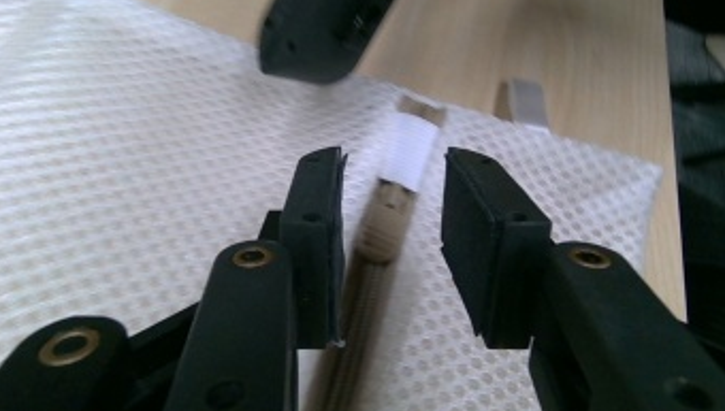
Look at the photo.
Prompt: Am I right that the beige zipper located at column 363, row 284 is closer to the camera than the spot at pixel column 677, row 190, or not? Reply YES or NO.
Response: YES.

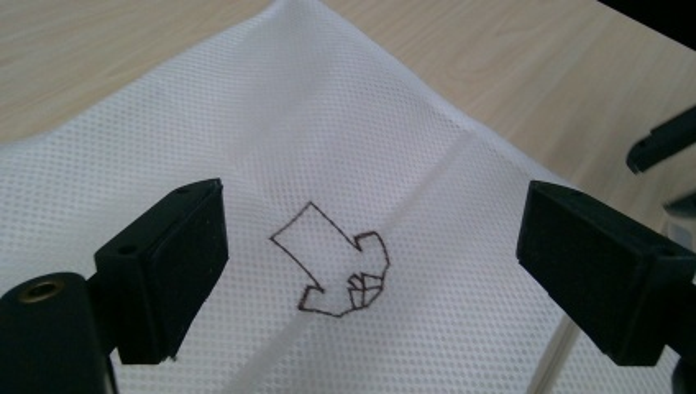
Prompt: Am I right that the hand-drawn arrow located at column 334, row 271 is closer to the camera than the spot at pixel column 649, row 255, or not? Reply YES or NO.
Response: NO.

